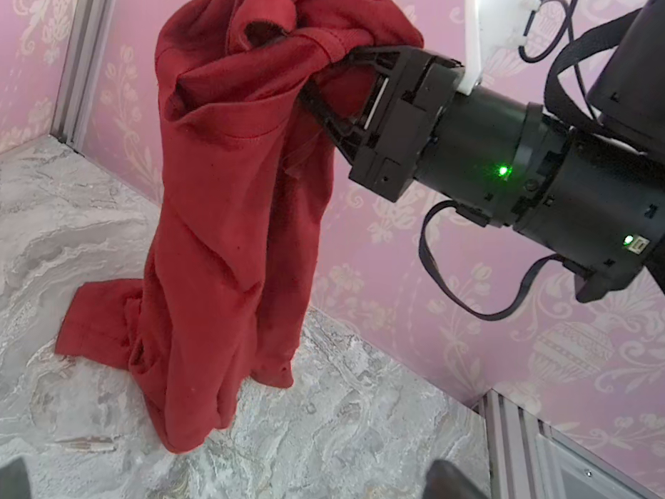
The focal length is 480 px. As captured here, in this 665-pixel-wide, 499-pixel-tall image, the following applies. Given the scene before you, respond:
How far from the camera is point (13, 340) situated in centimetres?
40.9

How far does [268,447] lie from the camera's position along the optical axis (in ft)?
1.611

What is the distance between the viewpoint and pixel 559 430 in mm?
774

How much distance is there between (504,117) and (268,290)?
19.4cm

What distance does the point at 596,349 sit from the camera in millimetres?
705

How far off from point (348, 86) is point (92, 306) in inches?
14.08

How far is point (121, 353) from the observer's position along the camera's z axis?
0.460 metres

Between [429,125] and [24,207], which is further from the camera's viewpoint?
[24,207]

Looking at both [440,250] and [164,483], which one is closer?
[164,483]

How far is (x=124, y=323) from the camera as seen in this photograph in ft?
1.583

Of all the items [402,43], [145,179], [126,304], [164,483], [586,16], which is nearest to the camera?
[402,43]

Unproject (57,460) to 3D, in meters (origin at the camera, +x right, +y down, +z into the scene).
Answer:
(-0.227, 0.163, 0.369)

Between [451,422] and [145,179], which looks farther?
[145,179]

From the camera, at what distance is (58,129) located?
66.6cm

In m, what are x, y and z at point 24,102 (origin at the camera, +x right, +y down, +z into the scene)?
(-0.419, -0.187, 0.572)

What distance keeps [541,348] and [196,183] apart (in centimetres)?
59.2

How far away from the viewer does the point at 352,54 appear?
266 millimetres

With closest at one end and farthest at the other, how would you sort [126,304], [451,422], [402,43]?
[402,43] < [126,304] < [451,422]

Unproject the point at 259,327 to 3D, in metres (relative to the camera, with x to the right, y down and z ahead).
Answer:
(-0.062, 0.057, 0.388)

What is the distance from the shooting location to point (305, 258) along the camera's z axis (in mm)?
352

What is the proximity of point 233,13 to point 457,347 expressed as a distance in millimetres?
596

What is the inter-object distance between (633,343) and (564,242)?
50.6cm

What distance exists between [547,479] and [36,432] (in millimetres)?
602
